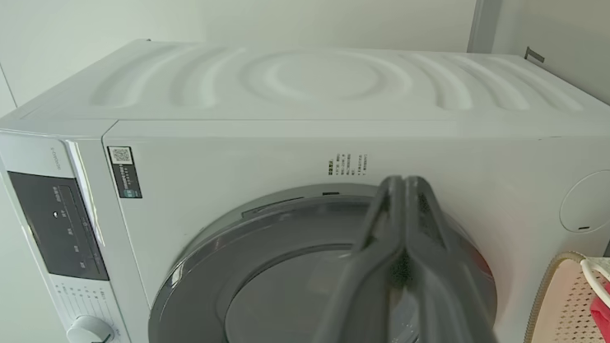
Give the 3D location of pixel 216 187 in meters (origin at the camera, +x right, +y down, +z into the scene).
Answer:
(-0.096, 0.018, 0.477)

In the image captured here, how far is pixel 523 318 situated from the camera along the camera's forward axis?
1.770 feet

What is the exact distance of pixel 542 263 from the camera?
1.632 ft

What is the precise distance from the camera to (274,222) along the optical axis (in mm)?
437

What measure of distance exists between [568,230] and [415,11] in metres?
0.644

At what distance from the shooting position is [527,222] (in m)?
0.473

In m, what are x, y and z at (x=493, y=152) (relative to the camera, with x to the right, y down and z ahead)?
(0.215, -0.023, 0.434)

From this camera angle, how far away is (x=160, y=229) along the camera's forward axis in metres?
0.482

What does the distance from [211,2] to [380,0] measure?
37.0cm

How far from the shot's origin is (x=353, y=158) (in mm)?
457

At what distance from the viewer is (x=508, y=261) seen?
0.501 metres

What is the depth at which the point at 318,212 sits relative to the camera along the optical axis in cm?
43.5

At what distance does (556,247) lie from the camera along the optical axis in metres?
0.485

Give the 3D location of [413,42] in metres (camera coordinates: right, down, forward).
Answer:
(0.261, -0.315, 0.956)
